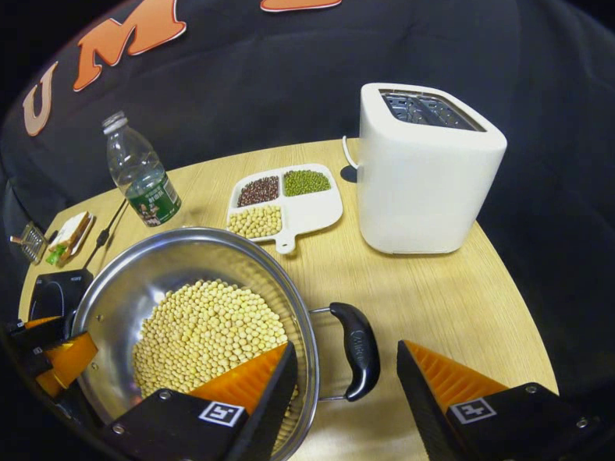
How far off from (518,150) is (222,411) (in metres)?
0.739

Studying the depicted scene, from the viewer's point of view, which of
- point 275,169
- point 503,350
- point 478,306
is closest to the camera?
point 503,350

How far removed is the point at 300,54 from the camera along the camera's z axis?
40.0 cm

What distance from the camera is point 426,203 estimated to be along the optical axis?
20.2cm

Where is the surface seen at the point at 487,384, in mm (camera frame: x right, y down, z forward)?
(75, 76, 66)

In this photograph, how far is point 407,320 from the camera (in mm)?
205

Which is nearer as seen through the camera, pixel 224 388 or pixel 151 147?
pixel 224 388

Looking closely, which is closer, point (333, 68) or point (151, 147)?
point (151, 147)

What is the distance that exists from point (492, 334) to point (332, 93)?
0.564 meters

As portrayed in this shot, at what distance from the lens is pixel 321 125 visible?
0.534 meters

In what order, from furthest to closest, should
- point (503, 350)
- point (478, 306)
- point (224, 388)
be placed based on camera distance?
point (478, 306) → point (503, 350) → point (224, 388)

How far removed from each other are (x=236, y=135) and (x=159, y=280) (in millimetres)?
429

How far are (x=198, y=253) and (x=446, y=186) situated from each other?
0.241 metres

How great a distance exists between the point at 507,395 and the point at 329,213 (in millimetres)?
284

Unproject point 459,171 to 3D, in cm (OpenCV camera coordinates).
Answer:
(12.0, -5.6, 17.0)

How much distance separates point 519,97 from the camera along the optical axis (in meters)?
0.352

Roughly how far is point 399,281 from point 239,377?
19.1 centimetres

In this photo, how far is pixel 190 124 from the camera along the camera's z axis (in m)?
0.497

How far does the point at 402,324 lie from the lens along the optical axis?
20.4 centimetres

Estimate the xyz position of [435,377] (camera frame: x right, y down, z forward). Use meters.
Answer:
(0.056, 0.077, 0.085)

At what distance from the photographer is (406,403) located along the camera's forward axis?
0.146m

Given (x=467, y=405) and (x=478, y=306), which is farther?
(x=478, y=306)

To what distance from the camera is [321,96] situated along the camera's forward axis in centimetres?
48.0
